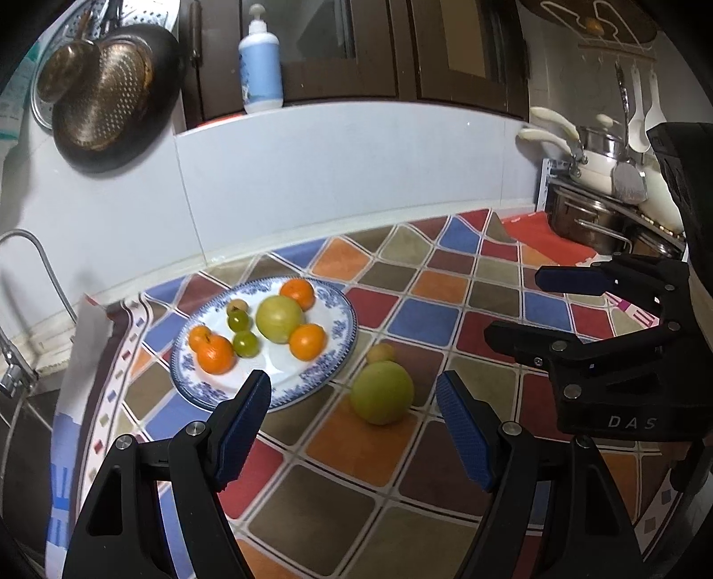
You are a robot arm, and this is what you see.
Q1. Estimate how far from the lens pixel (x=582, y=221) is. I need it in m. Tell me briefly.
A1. The range from the camera to pixel (x=582, y=221) is 0.385 m.

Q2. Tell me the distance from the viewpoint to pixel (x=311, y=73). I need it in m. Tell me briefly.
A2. Pixel (x=311, y=73) is at a depth of 0.328 m.

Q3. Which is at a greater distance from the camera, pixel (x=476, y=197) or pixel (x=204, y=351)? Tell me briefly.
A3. In this photo, of pixel (x=476, y=197) and pixel (x=204, y=351), the more distant one is pixel (x=476, y=197).

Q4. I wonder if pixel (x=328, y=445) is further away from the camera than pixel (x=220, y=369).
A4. No.

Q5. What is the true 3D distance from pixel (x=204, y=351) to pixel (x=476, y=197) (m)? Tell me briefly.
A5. Pixel (x=476, y=197) lies at a distance from pixel (x=204, y=351) of about 0.537 m.

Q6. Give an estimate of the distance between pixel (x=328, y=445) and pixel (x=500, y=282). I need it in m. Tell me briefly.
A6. From pixel (x=328, y=445) to pixel (x=500, y=282) it is 0.313 m.

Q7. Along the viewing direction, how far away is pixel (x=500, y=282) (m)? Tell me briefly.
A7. In camera coordinates, pixel (x=500, y=282) has a depth of 0.351 m.

